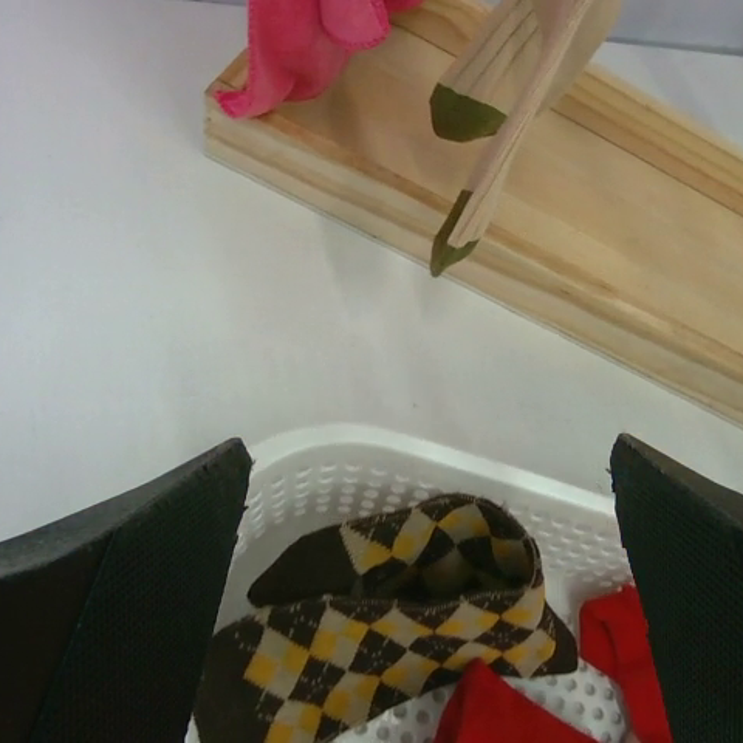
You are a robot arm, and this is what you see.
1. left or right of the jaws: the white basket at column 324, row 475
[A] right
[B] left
B
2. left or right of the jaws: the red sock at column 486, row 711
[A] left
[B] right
B
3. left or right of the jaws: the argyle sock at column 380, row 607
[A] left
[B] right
A
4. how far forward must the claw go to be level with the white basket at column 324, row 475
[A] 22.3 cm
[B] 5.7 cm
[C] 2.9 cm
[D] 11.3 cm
B
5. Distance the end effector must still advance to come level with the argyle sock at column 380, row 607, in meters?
0.008 m
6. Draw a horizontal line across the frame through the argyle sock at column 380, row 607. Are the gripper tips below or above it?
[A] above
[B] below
A
